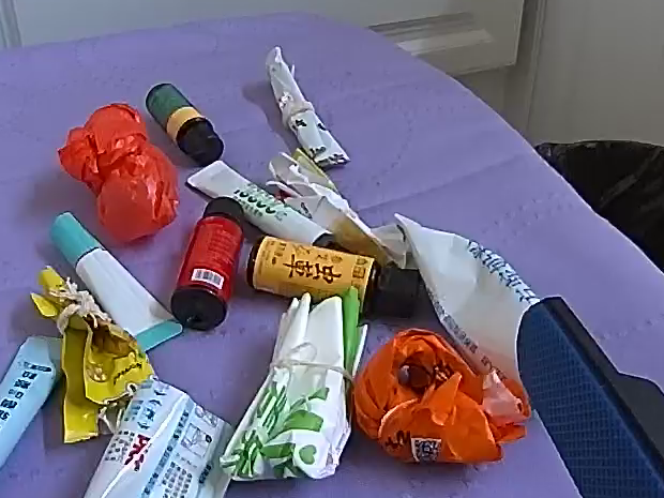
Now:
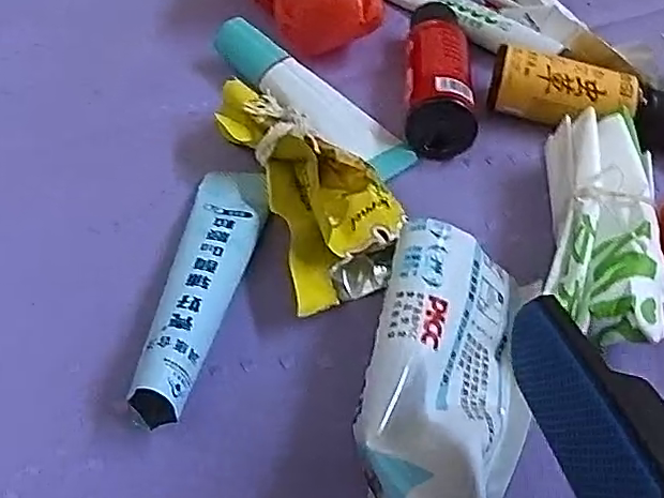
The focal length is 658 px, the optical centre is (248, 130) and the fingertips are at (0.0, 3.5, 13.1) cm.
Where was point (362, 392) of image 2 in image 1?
[84, 495]
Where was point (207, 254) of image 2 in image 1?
[11, 396]
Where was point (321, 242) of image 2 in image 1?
[83, 394]
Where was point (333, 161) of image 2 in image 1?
[109, 333]
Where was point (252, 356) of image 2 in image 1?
[40, 467]
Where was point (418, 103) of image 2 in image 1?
[179, 289]
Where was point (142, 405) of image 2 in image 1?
out of view
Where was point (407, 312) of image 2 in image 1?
[120, 444]
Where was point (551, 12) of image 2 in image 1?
[321, 201]
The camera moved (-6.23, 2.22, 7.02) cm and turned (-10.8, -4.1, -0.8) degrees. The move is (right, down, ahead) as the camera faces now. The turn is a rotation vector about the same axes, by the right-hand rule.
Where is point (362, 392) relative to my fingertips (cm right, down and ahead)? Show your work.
Same point in image 1: (84, 495)
Lens distortion: too large to triangulate
Depth by eye ≈ 12.8 cm
Right of the camera ≈ 2.4 cm
Down from the camera ≈ 5.5 cm
From the fingertips = (right, down, depth) − fingertips = (2.4, 5.5, 12.8) − (0.0, 3.5, 13.1) = (2.4, 2.0, -0.3) cm
Is that point where the fingertips would close? no
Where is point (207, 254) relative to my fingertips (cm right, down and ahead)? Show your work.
Same point in image 1: (11, 396)
Lens distortion: too large to triangulate
Depth by eye ≈ 17.0 cm
Right of the camera = (x − centre x) × depth / focal length = (207 − 248) × 17.0 / 658 = -1.1 cm
Down from the camera = (y − centre y) × depth / focal length = (254 − 130) × 17.0 / 658 = 3.2 cm
From the fingertips = (right, down, depth) − fingertips = (-1.1, 3.2, 17.0) − (0.0, 3.5, 13.1) = (-1.1, -0.3, 3.9) cm
Is that point where the fingertips would close? no
